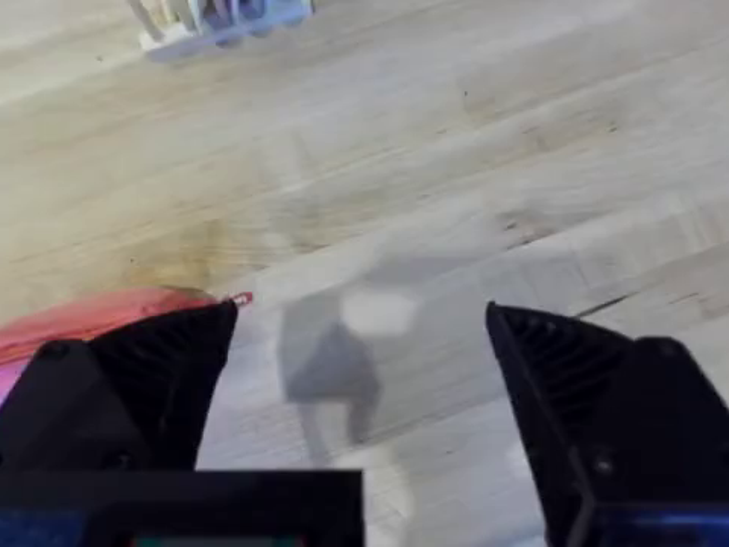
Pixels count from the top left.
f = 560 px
[request] How far away from the viewer does the spot at column 479, row 93 sit in inches?
[reply] 16.0
[request] In this image, is the spot at column 277, row 81 over 7.2 inches away from the camera? (yes/no)
[reply] Yes
[request] How long would a straight line from the spot at column 711, row 350 to the spot at column 618, row 155 be in inches?
[reply] 5.8
[request] Distance of the spot at column 94, row 35 from the lens in inches?
[reply] 16.3
[request] How far does the camera sit from the spot at column 699, row 199 in inches?
[reply] 15.5
[request] Tell me how far into the scene the spot at column 631, row 294 sits, measured from the camera. In inches, please.
[reply] 15.1
[request] Give me the range from the camera to the spot at column 618, row 155. In inches, please.
[reply] 15.7
